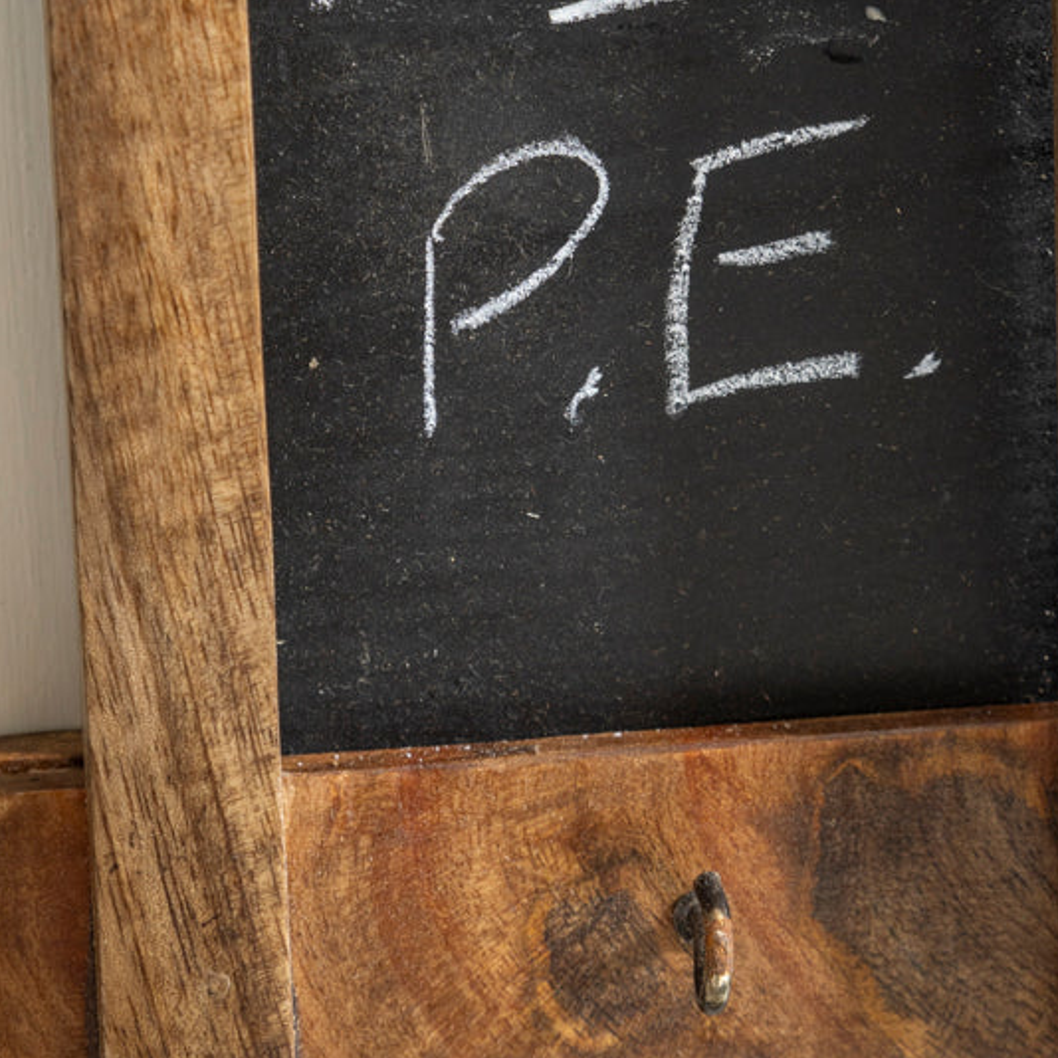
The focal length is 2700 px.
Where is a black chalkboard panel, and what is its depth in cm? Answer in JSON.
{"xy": [686, 161], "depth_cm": 32.9}
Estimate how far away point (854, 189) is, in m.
0.331
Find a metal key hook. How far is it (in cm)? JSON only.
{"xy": [708, 940], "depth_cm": 31.8}
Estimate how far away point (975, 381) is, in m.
0.335
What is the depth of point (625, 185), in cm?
32.8
